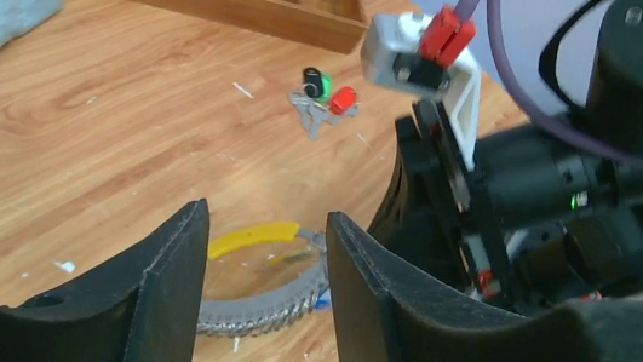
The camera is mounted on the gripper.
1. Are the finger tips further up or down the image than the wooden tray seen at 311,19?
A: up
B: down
B: down
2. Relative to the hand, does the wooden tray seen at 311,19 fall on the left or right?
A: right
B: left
A: right
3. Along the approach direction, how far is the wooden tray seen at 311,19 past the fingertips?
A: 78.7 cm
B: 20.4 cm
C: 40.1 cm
C: 40.1 cm
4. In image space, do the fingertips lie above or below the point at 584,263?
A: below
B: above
B: above
